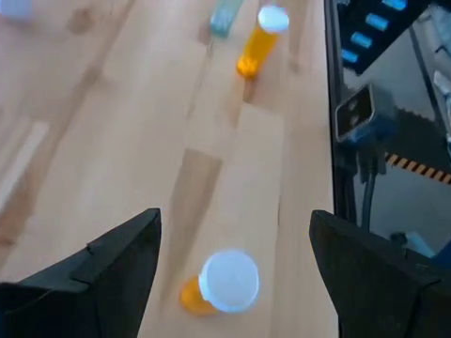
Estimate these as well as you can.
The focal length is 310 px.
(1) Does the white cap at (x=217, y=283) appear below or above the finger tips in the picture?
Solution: Below
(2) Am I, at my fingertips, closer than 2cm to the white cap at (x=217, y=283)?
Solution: No
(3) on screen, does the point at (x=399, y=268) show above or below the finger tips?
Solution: Below
